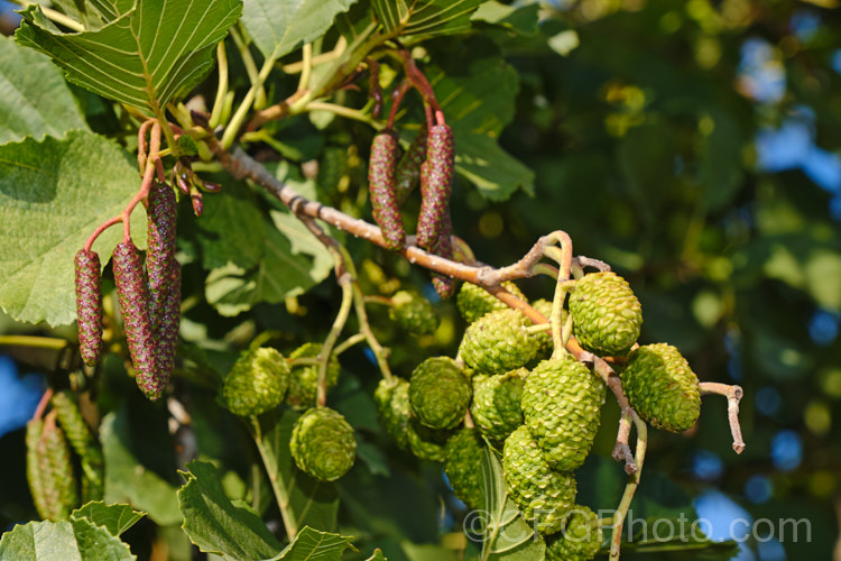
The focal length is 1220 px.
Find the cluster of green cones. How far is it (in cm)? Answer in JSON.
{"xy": [536, 402], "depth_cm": 19.4}
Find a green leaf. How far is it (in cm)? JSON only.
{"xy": [273, 269], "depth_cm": 26.0}
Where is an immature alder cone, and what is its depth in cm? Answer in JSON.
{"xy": [137, 319], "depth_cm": 19.8}
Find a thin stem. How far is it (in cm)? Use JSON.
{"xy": [629, 488], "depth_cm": 20.3}
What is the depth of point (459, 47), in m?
0.272
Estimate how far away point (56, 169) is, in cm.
22.3
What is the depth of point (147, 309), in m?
0.200
